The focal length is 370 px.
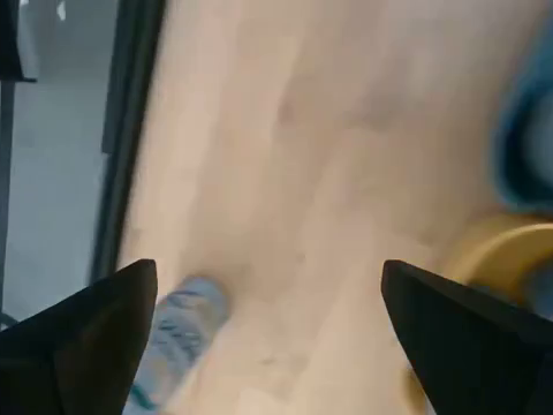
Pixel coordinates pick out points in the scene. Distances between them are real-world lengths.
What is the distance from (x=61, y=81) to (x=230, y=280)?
1.328 m

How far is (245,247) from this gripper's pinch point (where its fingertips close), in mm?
216

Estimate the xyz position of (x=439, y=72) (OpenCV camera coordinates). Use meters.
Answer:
(0.106, -0.089, 0.255)

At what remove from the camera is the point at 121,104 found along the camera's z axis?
0.984 ft

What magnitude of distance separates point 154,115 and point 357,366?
0.907 ft

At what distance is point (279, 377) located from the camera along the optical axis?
34.9cm

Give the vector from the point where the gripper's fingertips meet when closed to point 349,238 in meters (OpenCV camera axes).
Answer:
(0.056, 0.004, 0.188)

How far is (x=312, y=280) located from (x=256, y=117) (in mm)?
141

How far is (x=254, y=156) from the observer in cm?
30.1

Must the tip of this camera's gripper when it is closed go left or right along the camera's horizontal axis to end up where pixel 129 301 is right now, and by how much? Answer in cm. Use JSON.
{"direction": "left", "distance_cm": 3.4}

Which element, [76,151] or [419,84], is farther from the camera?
[76,151]

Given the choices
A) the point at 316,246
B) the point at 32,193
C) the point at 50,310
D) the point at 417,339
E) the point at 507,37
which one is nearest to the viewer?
the point at 50,310

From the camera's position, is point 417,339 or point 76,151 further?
point 76,151

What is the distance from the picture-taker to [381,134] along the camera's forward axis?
0.896ft

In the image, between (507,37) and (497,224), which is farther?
(497,224)

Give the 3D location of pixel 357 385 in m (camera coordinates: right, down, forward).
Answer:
(0.070, 0.155, 0.329)

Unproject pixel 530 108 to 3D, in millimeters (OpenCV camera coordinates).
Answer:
(158, -62, 247)

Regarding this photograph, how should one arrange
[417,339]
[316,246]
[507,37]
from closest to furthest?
[417,339], [507,37], [316,246]

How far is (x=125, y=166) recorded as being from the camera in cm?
32.2

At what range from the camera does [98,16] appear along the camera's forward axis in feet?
3.940

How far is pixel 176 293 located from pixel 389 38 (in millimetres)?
249

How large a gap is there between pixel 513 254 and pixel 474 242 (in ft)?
0.202

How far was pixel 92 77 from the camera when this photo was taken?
126.2 cm

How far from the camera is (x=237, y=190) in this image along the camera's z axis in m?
0.312

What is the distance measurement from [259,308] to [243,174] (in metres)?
0.122

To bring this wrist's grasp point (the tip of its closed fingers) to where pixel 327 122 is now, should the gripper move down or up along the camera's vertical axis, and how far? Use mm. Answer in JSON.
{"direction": "up", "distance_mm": 83}

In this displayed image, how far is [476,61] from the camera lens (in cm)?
24.8
